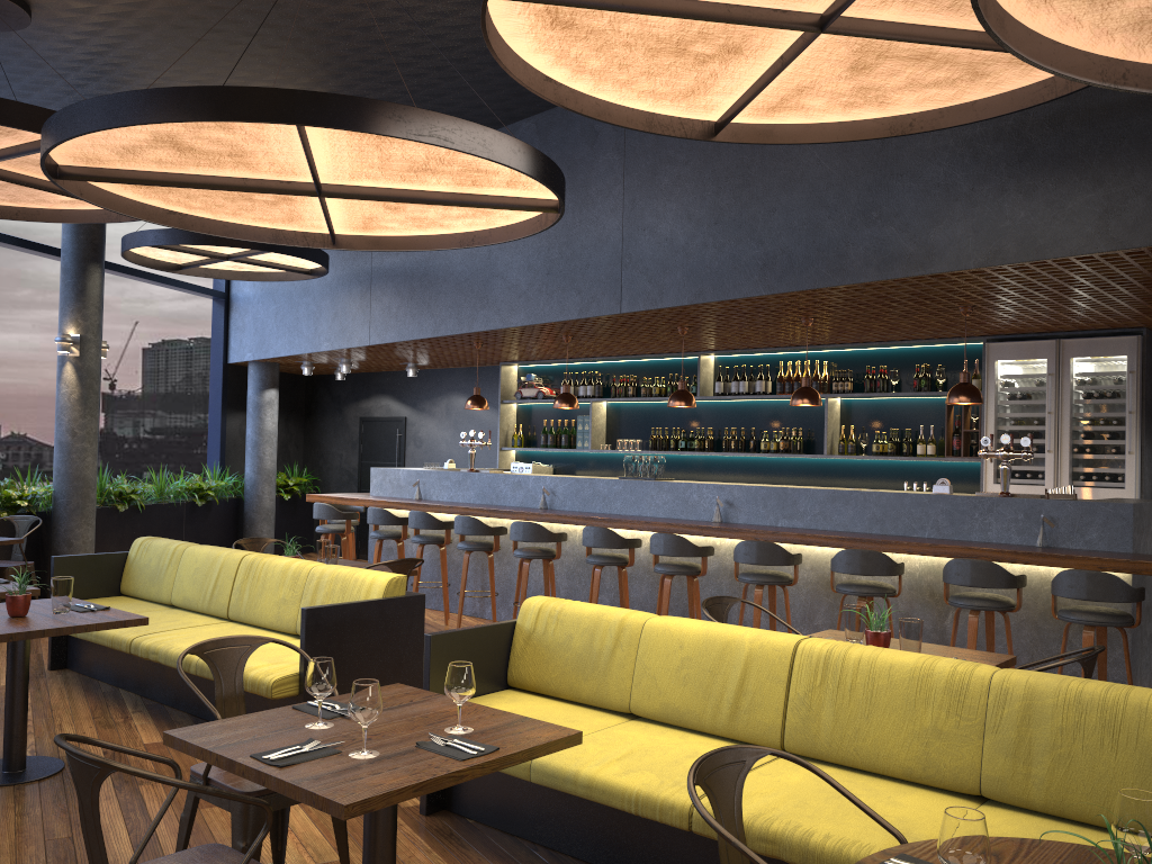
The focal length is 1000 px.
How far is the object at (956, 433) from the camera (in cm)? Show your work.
Edge pixels: (956, 415), (956, 456)
Physical size ≈ 36.4 cm
Apparent size = 456 - 415 = 41 px
Depth = focal length × physical size / apparent size = 1000 × 36.4 / 41 = 887.8 cm
